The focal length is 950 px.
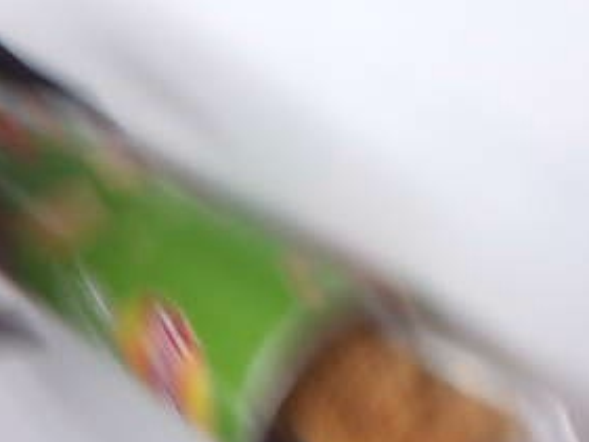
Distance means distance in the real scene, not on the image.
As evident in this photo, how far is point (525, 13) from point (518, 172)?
0.189 feet

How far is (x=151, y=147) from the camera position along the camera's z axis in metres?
0.42

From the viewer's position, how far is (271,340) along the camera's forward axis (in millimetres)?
275

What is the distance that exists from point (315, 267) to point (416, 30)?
107mm

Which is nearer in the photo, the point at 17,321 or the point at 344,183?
the point at 344,183

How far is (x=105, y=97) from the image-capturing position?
0.45 m

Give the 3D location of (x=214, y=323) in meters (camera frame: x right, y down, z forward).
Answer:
(-0.023, 0.030, 0.284)

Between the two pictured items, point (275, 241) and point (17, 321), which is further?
point (17, 321)

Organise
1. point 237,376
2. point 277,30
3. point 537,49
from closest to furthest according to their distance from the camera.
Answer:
point 237,376
point 537,49
point 277,30

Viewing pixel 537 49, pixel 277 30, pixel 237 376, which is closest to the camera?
pixel 237 376

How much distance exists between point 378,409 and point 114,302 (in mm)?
92

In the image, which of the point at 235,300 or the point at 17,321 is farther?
the point at 17,321

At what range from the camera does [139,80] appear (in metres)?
0.44

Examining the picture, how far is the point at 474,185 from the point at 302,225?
7.3 centimetres

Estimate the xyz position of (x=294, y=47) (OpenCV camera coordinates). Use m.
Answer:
(0.000, -0.071, 0.386)

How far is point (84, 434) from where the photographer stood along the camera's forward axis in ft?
1.35

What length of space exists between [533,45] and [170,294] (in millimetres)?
148

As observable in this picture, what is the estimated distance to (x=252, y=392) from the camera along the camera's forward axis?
0.27 metres

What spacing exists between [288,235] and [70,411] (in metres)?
0.13

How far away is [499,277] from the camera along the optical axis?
1.033ft

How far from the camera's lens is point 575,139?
12.11 inches

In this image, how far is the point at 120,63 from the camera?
446 millimetres

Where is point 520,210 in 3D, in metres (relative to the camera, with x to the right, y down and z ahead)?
(0.075, -0.003, 0.315)
